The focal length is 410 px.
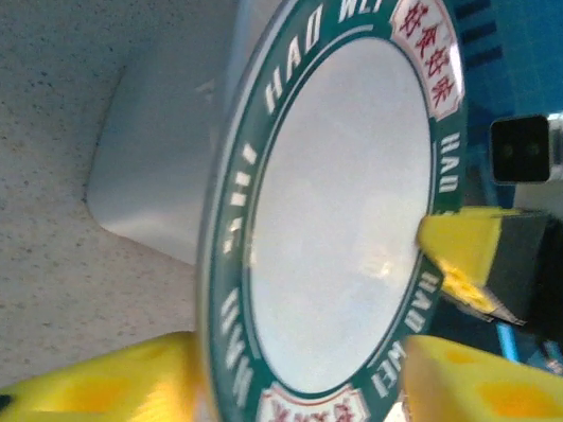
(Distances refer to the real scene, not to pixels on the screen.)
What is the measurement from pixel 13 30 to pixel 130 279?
0.22 meters

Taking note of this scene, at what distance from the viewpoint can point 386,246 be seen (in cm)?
19.1

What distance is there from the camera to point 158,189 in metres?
0.28

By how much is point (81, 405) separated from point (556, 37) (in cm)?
75.9

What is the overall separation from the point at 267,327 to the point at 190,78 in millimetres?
204

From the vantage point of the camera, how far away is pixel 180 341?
0.08 meters

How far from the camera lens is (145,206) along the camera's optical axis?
296 mm

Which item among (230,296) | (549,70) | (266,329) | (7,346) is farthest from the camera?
(549,70)

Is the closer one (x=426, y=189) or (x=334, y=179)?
(x=334, y=179)

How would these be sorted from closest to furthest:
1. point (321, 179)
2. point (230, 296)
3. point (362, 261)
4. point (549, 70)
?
point (230, 296) < point (321, 179) < point (362, 261) < point (549, 70)

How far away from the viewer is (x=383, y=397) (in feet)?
0.59

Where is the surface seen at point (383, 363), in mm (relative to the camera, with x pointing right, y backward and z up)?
(46, -184, -68)

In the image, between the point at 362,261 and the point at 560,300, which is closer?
the point at 362,261

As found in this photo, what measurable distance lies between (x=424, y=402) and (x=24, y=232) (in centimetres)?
30.6

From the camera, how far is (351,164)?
159 mm

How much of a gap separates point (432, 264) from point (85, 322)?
261 mm

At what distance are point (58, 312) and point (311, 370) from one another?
0.24m

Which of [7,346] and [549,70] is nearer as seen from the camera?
[7,346]

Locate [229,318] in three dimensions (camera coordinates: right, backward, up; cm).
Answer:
(-1.2, -9.3, -2.4)

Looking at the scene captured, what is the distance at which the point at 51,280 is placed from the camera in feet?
1.01

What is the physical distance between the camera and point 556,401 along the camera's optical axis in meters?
0.06

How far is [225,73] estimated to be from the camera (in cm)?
23.5

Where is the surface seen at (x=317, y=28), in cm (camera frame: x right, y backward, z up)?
(0.9, -10.1, 4.5)
